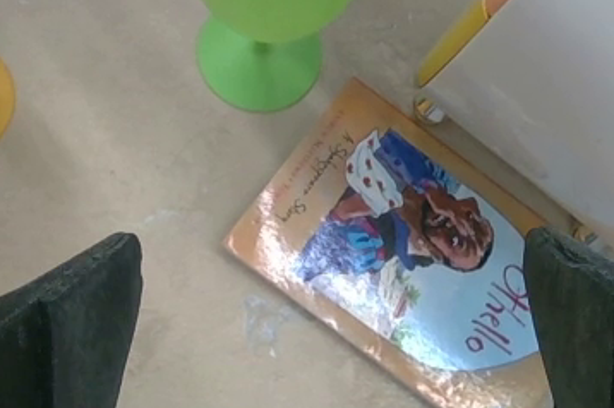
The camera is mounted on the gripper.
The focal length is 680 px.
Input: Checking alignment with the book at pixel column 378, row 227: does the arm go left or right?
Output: right
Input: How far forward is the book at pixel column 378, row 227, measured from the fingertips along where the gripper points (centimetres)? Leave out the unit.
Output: 13.8
